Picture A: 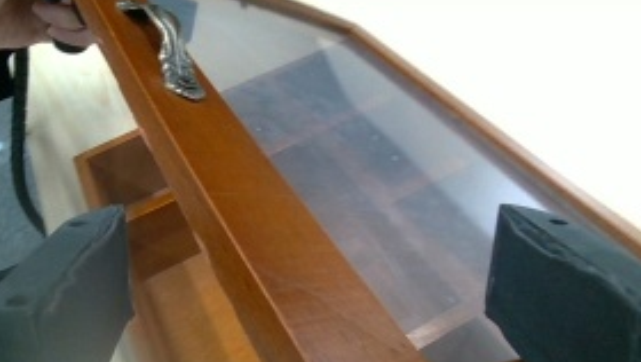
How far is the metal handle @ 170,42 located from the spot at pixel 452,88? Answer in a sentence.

Between the metal handle @ 170,42 and the spot at pixel 452,88, the distance is 26.5 cm.

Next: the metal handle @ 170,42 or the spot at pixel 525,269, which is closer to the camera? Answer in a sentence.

Looking at the metal handle @ 170,42 and the spot at pixel 525,269, what sits nearer the lens is the spot at pixel 525,269.

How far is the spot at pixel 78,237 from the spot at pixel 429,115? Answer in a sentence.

distance from the spot at pixel 78,237 to the spot at pixel 429,115 is roughly 22.8 cm

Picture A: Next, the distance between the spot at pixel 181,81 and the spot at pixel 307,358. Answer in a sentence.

The 3D distance between the spot at pixel 181,81 and the spot at pixel 307,358 comes to 9.2 cm.

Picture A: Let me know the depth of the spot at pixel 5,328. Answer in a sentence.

The spot at pixel 5,328 appears at a camera distance of 5.8 cm.

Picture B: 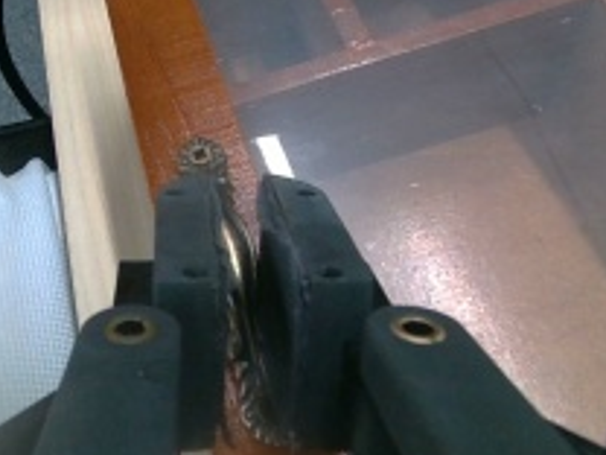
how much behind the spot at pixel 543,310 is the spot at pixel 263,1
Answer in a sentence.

The camera's distance to the spot at pixel 263,1 is greater than its distance to the spot at pixel 543,310 by 3.7 cm.

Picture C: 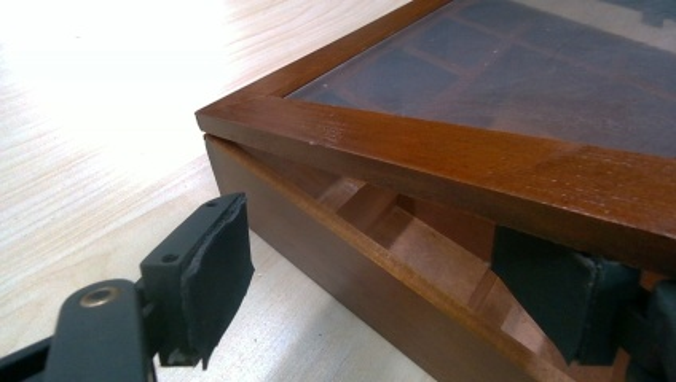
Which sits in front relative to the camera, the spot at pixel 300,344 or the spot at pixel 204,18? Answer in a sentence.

Of the spot at pixel 300,344 and the spot at pixel 204,18, the one in front from the camera's view is the spot at pixel 300,344.

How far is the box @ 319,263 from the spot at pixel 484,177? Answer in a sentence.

The actual distance between the box @ 319,263 and the spot at pixel 484,177 is close to 9.0 cm.

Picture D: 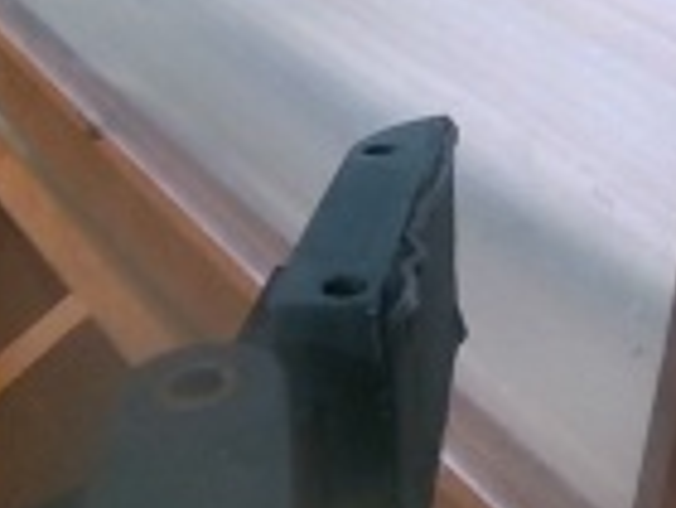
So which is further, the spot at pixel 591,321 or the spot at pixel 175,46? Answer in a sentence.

Of the spot at pixel 591,321 and the spot at pixel 175,46, the more distant from the viewpoint is the spot at pixel 175,46.

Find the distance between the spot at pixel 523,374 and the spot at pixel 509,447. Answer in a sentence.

The vector from the spot at pixel 523,374 to the spot at pixel 509,447 has a length of 1.0 cm.

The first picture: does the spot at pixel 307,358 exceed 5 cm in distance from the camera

yes

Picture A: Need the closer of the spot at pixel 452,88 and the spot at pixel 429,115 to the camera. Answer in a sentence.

Of the spot at pixel 429,115 and the spot at pixel 452,88, the one nearer the lens is the spot at pixel 429,115.

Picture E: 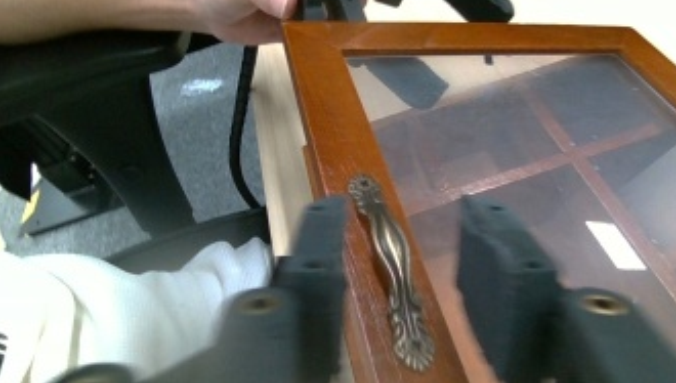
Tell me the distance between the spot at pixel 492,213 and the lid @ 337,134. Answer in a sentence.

The vector from the spot at pixel 492,213 to the lid @ 337,134 has a length of 8.7 cm.

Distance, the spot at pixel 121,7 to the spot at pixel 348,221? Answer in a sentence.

The spot at pixel 348,221 lies at a distance from the spot at pixel 121,7 of about 29.6 cm.

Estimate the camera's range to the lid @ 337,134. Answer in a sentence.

The camera's distance to the lid @ 337,134 comes out to 17.8 cm.

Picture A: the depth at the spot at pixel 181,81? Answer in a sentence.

The camera's distance to the spot at pixel 181,81 comes out to 14.6 cm.

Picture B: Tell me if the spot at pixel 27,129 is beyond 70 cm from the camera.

no

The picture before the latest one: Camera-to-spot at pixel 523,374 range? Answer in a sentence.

The range from the camera to the spot at pixel 523,374 is 10.8 cm.

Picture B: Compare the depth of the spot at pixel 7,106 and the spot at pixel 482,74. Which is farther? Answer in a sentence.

Looking at the spot at pixel 7,106 and the spot at pixel 482,74, the one further back is the spot at pixel 7,106.

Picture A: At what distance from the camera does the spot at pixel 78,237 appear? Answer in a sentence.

Measured from the camera, the spot at pixel 78,237 is 7.7 cm away.

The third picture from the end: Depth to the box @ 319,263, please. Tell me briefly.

The box @ 319,263 is at a depth of 14.8 cm.

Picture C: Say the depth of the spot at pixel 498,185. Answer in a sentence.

The distance from the camera to the spot at pixel 498,185 is 7.1 cm.

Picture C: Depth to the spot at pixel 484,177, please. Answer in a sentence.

The spot at pixel 484,177 has a depth from the camera of 7.4 cm.

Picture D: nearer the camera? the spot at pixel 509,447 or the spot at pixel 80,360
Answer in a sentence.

Comparing how far the spot at pixel 509,447 and the spot at pixel 80,360 are from the camera, the nearer is the spot at pixel 509,447.

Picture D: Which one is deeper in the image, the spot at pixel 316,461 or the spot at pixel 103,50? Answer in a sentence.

Of the spot at pixel 103,50 and the spot at pixel 316,461, the one sitting further away is the spot at pixel 103,50.

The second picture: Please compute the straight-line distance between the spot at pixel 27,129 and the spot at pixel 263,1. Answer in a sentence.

The estimated distance from the spot at pixel 263,1 to the spot at pixel 27,129 is 27.8 cm.

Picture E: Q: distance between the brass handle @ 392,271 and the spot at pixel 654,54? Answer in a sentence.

The Euclidean distance from the brass handle @ 392,271 to the spot at pixel 654,54 measures 23.1 cm.

